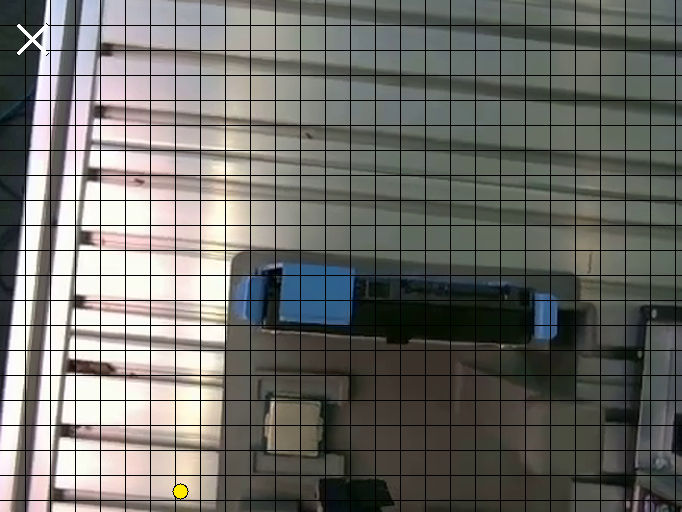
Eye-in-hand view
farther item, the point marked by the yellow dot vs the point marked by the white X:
the point marked by the white X
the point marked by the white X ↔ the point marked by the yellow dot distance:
115.5 centimeters
